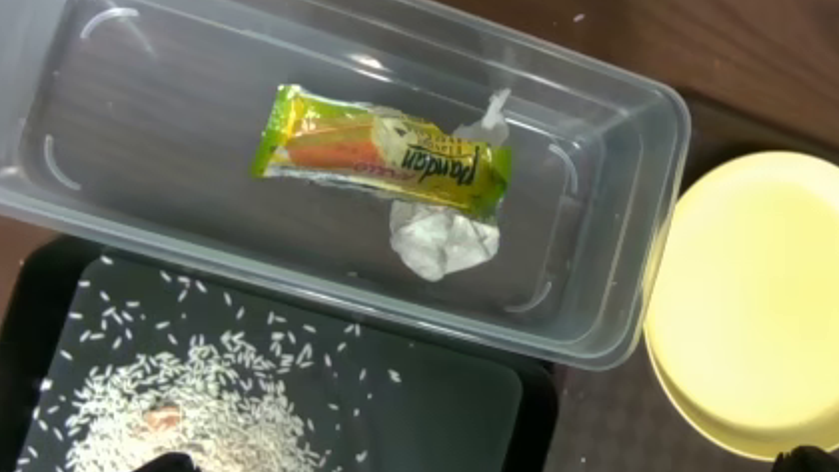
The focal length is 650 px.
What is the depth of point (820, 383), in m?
0.414
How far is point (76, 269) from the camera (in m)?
0.342
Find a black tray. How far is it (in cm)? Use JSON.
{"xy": [472, 393], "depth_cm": 37.8}
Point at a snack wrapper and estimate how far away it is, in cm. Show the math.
Location: (352, 145)
Endpoints: (267, 128), (508, 176)
Apparent span = √((508 − 267)² + (176 − 128)²) = 246 px
Actual span ≈ 13.3 cm
Distance = focal length × actual span ÷ apparent span = 650 × 13.3 ÷ 246 = 35.1 cm
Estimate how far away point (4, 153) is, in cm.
33.0
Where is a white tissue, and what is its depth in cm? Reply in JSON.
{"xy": [442, 243], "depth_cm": 34.2}
